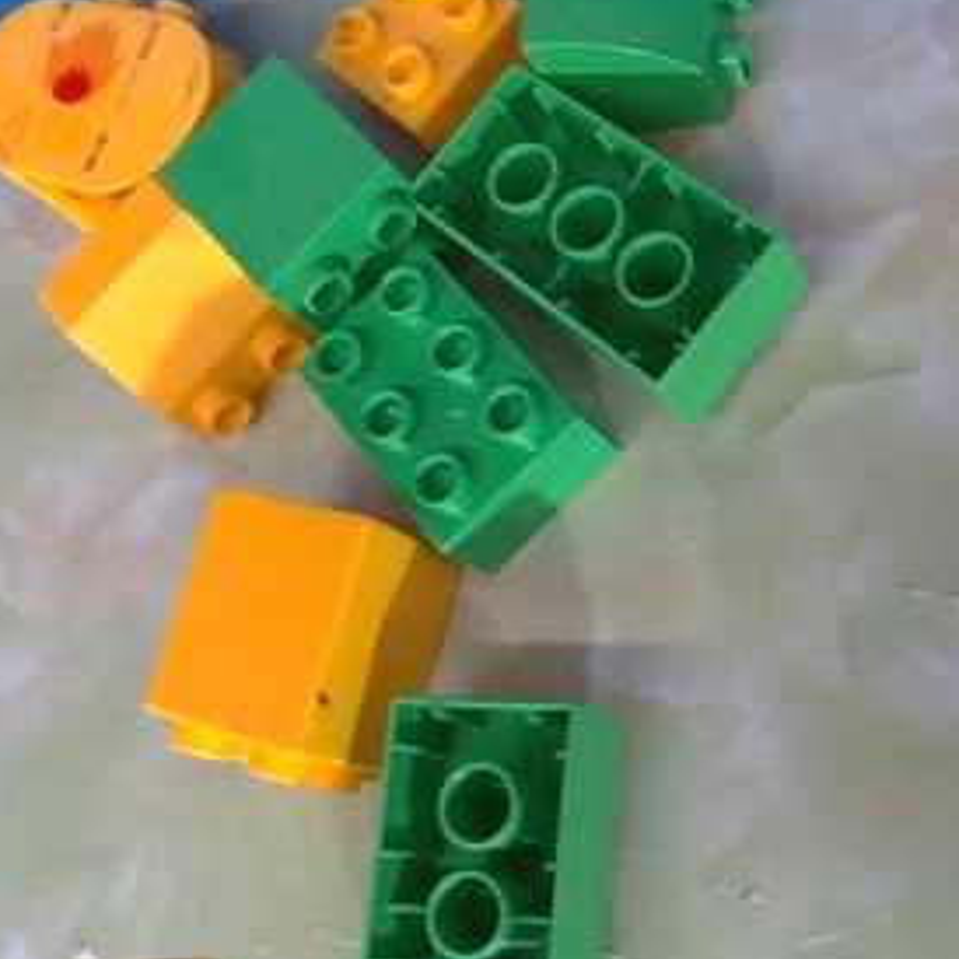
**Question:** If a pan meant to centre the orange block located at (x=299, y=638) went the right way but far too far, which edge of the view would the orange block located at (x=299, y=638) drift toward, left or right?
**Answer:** Right

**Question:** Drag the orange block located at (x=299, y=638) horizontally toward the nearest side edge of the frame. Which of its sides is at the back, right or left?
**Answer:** Right

